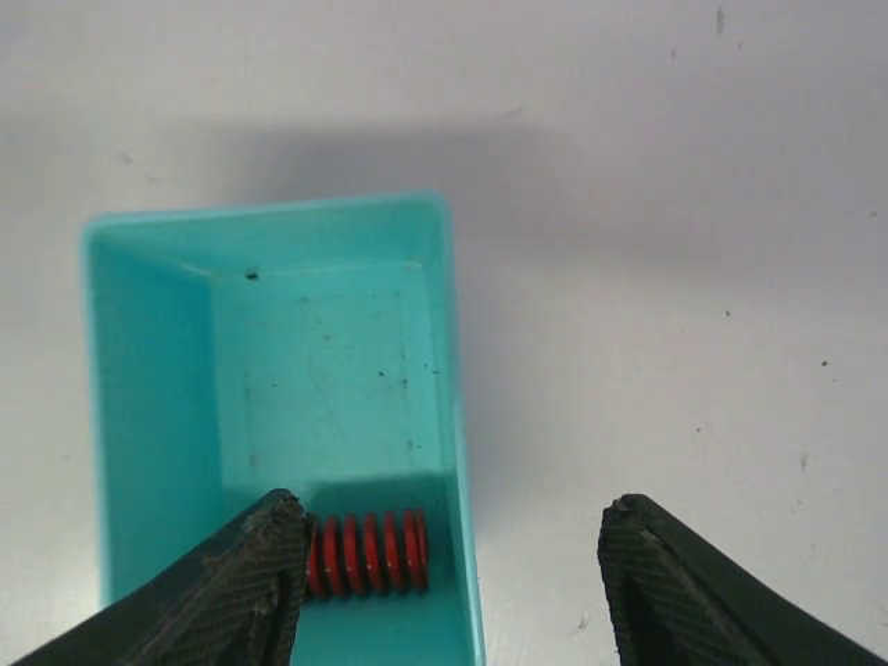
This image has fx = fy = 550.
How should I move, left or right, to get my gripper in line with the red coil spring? left
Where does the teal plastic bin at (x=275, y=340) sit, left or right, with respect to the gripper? left
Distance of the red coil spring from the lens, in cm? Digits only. 19.7
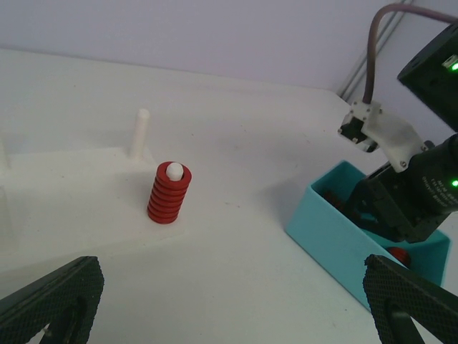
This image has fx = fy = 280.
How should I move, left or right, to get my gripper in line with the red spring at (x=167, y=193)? left
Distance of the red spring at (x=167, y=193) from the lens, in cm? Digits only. 23.4
